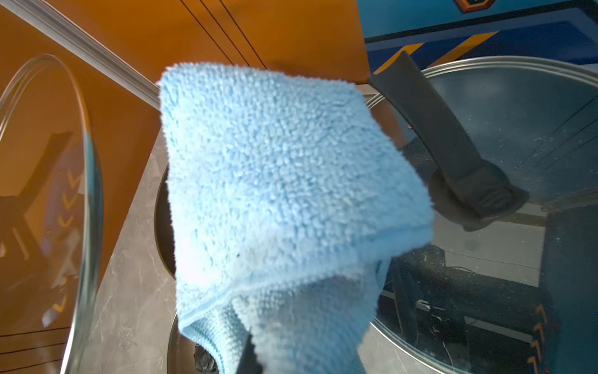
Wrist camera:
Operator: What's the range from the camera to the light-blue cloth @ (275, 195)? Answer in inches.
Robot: 2.4 inches
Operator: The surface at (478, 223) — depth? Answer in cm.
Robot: 23.3 centimetres
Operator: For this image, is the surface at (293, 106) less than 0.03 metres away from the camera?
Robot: nope
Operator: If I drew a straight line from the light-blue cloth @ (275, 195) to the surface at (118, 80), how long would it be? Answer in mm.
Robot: 777 millimetres
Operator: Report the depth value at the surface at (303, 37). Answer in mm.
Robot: 406 millimetres
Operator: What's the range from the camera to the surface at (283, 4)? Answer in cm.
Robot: 35.7 centimetres
